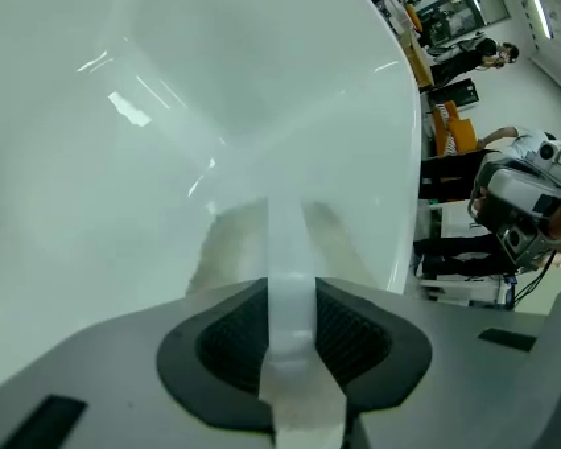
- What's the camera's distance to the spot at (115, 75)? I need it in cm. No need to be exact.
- ~31 cm
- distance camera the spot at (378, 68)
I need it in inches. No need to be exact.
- ~12 in
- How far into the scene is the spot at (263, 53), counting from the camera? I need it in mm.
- ~312 mm
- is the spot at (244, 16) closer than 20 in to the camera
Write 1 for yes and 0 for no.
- 1
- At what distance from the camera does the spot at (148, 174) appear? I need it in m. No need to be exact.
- ~0.40 m
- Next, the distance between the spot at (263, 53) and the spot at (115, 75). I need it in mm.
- ~362 mm
